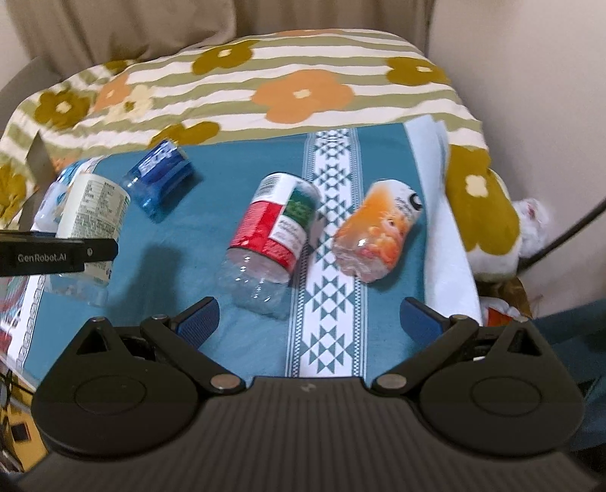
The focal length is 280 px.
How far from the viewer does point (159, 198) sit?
304 mm

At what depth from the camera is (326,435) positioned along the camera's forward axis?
41 mm

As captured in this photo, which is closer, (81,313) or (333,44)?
(81,313)

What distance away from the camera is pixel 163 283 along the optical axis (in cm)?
27.9

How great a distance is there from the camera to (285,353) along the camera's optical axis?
0.236 meters

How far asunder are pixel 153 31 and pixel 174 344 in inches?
62.20

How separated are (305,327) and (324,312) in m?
0.023

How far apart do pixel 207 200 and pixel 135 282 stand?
5.23 inches

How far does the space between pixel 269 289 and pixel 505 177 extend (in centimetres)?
81.2

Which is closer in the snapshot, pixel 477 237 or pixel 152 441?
pixel 152 441

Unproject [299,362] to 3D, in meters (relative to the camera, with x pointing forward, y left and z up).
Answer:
(0.231, 0.007, -0.112)

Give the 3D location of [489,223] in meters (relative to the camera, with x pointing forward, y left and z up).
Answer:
(0.418, -0.316, 0.020)

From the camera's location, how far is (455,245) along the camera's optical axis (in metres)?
0.215

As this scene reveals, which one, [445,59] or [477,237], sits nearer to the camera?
[477,237]

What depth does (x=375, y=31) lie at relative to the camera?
3.280 ft

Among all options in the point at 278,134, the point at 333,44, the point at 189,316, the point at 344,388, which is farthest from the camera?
the point at 333,44

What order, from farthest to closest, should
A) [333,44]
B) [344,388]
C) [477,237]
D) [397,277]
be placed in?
[333,44], [477,237], [397,277], [344,388]

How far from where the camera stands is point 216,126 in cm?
69.5

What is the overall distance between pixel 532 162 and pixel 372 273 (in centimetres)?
66.6

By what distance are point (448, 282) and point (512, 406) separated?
18.0 cm

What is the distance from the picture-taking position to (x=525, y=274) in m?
0.641

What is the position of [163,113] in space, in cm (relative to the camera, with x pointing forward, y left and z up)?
(78.5, 47.7, 40.2)

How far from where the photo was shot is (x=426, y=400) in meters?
0.048
